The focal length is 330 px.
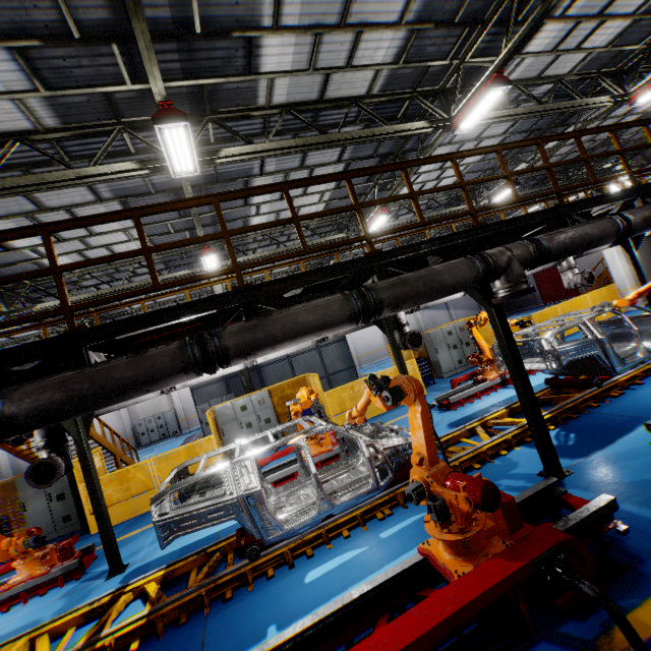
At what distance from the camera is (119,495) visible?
10000 mm

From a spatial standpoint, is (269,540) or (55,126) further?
(55,126)

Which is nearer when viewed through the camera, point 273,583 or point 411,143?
point 273,583

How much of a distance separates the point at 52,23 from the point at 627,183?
3294cm

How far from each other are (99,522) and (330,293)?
6769 mm

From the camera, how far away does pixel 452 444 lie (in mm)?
7617

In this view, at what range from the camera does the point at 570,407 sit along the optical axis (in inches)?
282

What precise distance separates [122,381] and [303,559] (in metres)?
4.03

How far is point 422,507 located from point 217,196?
5849 mm

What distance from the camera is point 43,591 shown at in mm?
6918

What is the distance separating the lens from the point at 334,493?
6109 mm

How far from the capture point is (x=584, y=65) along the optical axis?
35.4ft

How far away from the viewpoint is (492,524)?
3.69 meters

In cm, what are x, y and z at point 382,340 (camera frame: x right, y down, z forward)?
(576, 148, 3262)

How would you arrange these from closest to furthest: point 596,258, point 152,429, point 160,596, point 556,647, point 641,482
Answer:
point 556,647, point 641,482, point 160,596, point 152,429, point 596,258

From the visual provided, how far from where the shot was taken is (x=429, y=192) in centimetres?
529

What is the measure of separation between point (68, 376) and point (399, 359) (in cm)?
735

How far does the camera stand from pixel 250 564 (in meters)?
5.14

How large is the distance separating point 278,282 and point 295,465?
5914 millimetres

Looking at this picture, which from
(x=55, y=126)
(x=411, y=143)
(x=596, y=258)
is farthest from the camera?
(x=596, y=258)

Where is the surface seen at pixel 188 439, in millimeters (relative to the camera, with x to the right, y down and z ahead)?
(-9135, 7641, 21734)

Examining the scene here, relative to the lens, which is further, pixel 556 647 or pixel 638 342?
pixel 638 342

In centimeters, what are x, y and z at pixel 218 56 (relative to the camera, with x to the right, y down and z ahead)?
(-212, -531, 642)
